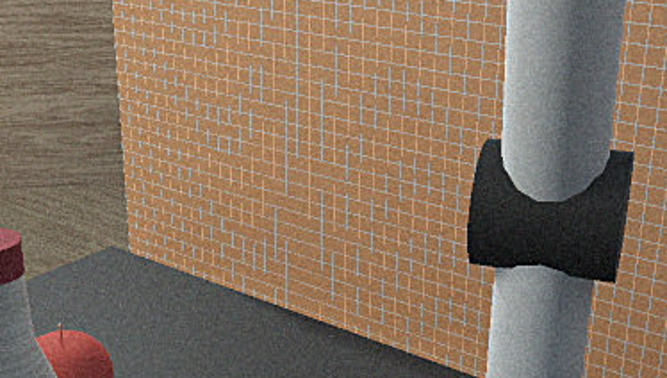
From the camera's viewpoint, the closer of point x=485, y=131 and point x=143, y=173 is point x=485, y=131.
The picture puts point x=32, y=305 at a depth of 96.0 cm.
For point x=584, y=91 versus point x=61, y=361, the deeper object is point x=61, y=361.
